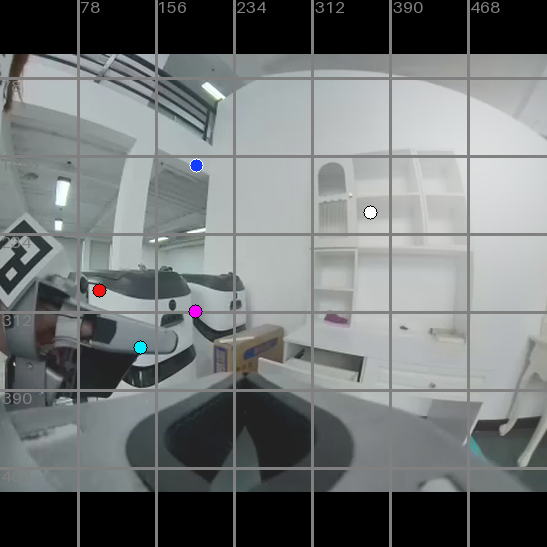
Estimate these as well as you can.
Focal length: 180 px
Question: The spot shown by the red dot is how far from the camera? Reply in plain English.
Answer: Looking through the camera, the spot shown by the red dot is about 577 millimeters away.

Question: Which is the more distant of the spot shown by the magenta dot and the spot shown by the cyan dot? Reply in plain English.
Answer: Of the spot shown by the magenta dot and the spot shown by the cyan dot, the more remote from the camera is the spot shown by the magenta dot.

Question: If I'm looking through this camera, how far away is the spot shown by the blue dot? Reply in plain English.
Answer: Seen from the camera, the spot shown by the blue dot lies at a depth of 1920 millimeters.

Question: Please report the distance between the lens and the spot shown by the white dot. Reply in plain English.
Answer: From where the picture was taken, the spot shown by the white dot is about 1253 millimeters away.

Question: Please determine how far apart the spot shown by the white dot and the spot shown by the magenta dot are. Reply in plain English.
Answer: The direct distance between the spot shown by the white dot and the spot shown by the magenta dot works out to 1424 millimeters.

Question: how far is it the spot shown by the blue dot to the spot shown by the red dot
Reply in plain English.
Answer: In the real scene, the spot shown by the blue dot and the spot shown by the red dot are separated by 1920 millimeters, point to point.

